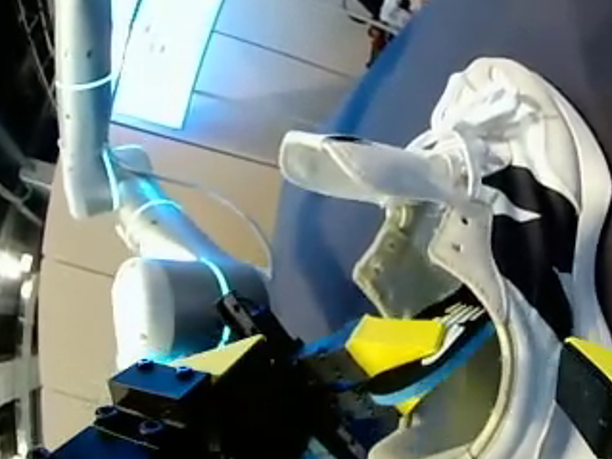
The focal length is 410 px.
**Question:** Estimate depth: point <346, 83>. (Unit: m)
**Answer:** ~2.650 meters

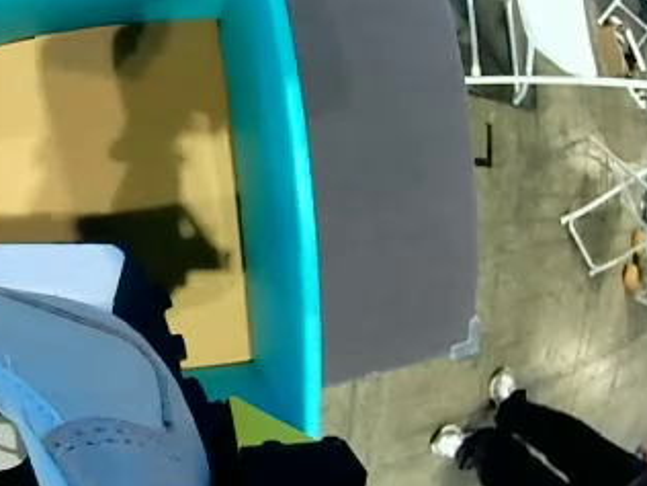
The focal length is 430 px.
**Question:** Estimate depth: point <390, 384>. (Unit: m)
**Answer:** ~1.416 meters

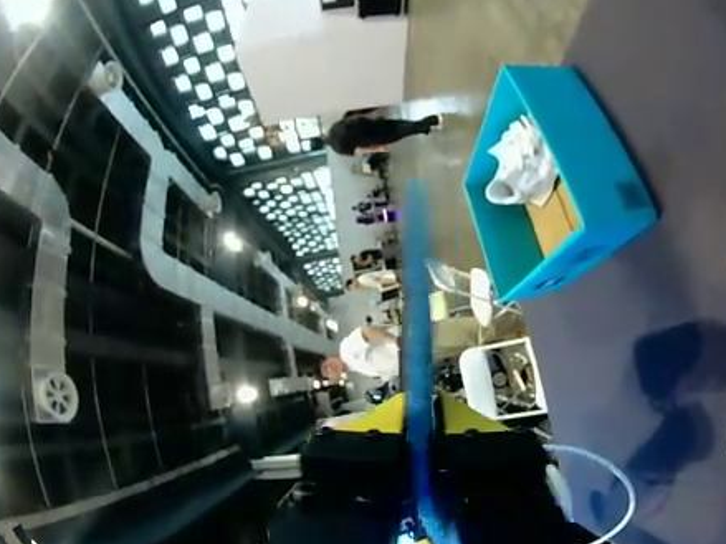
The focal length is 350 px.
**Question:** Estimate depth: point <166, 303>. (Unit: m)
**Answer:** ~5.395 meters

